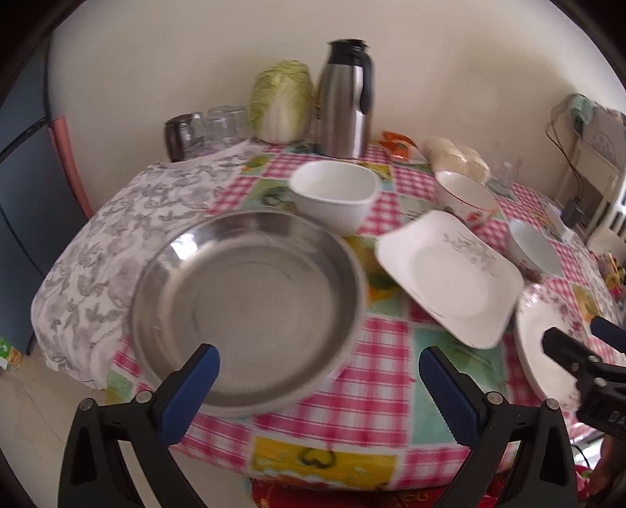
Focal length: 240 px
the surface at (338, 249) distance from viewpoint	25 centimeters
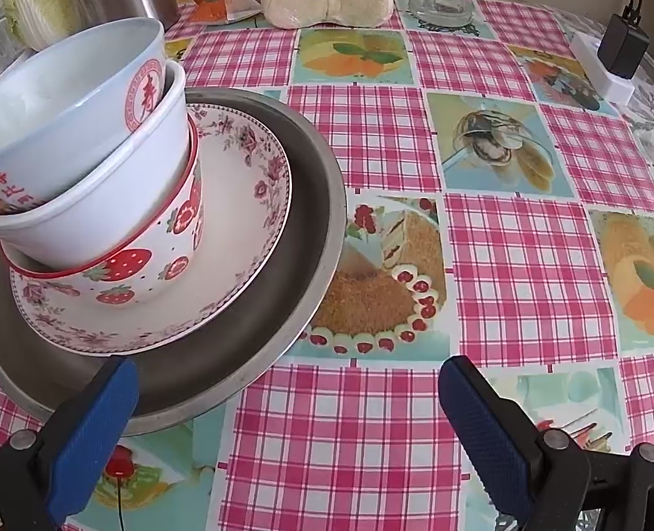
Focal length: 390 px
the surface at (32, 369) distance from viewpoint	15 centimeters
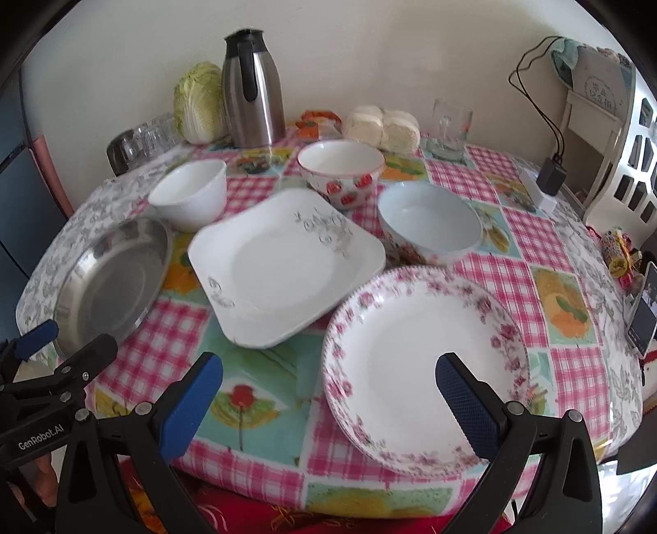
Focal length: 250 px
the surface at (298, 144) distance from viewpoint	46 centimeters
